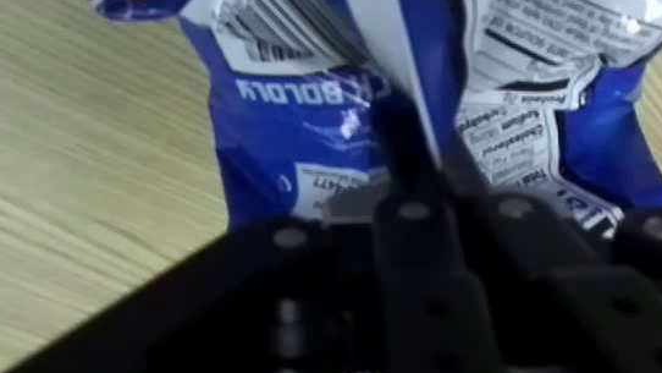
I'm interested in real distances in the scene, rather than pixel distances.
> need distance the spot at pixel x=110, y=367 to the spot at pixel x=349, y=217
I'd say 5.6 cm.
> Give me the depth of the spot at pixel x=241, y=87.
It's 15.1 cm away.
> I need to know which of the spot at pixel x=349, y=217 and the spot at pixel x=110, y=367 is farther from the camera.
The spot at pixel x=349, y=217, it's more distant.
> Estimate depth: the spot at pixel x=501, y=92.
14.7 cm, roughly.
